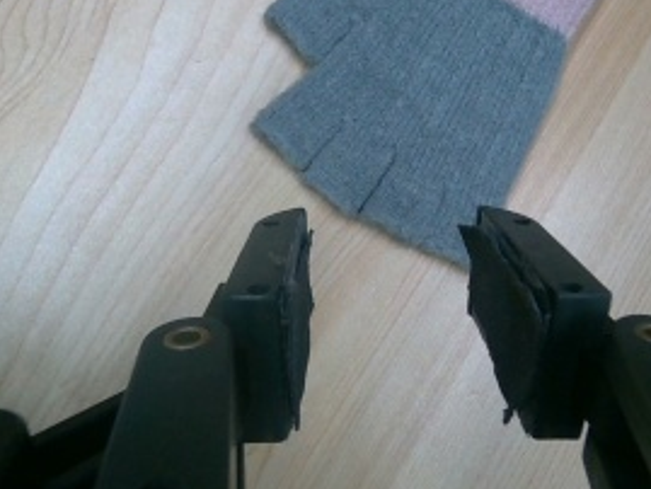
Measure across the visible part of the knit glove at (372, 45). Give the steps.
Actual size ≈ 10.8 cm
Edges: (278, 3), (540, 122)
Size in the image = √((540 - 278)² + (122 - 3)²) = 288 px
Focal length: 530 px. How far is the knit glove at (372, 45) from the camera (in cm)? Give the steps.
Distance = focal length × actual size / size in the image = 530 × 10.8 / 288 = 19.9 cm
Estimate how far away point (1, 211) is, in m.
0.172
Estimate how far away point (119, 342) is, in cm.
17.1
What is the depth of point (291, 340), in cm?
8.6
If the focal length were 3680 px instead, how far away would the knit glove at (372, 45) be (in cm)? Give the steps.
Distance = focal length × actual size / size in the image = 3680 × 10.8 / 288 = 138.0 cm
